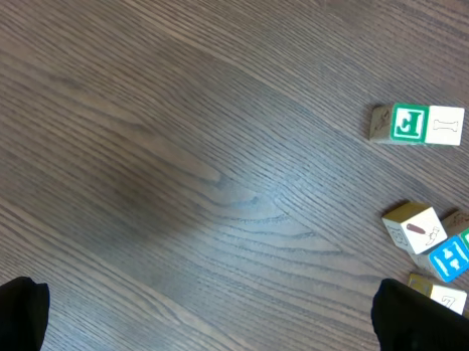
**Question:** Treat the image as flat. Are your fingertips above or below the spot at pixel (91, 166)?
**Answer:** Below.

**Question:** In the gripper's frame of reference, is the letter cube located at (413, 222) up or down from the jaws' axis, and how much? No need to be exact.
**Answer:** 8 cm down.

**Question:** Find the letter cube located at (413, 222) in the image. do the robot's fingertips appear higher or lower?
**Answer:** Lower.

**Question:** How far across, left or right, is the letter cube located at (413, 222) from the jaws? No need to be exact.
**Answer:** 18 cm to the right.

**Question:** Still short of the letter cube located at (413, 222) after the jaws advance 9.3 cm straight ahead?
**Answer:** Yes.

